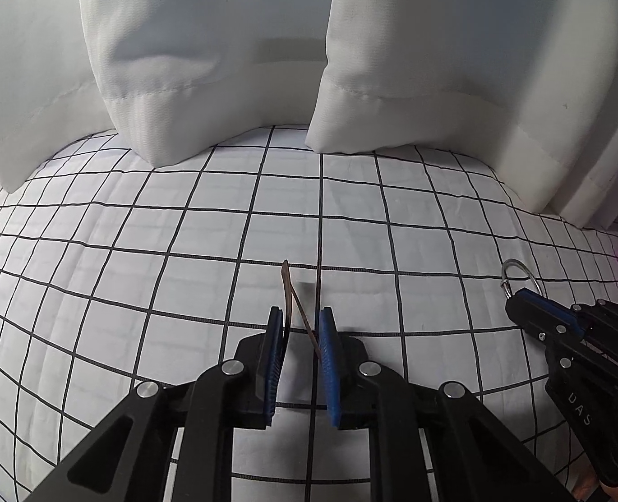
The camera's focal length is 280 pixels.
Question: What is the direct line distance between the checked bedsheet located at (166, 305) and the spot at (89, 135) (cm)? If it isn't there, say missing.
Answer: 27.5

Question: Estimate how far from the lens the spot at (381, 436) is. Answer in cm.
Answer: 5.4

